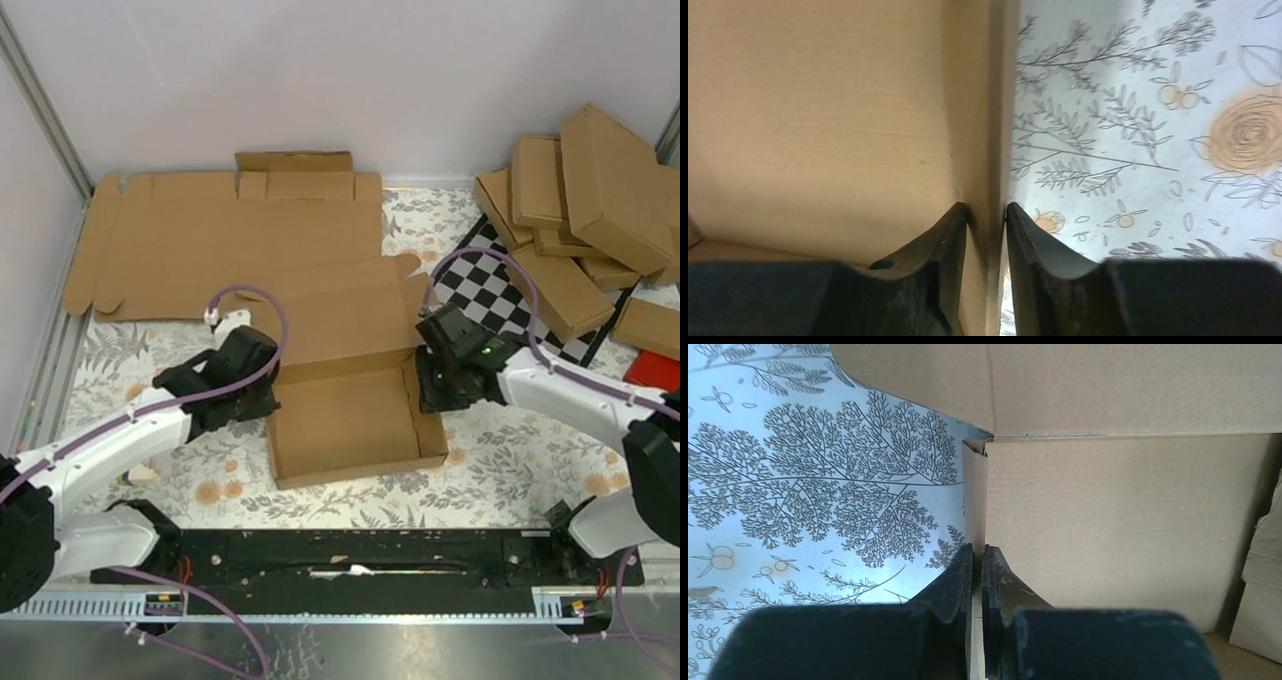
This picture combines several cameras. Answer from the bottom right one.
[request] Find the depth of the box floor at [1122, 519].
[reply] Its depth is about 215 mm.
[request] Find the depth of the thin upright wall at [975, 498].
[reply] Its depth is about 135 mm.
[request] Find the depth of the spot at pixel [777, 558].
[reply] Its depth is about 182 mm.
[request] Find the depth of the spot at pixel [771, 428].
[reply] Its depth is about 163 mm.
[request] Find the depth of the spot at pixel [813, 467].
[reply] Its depth is about 173 mm.
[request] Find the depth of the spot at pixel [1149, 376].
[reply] Its depth is about 132 mm.
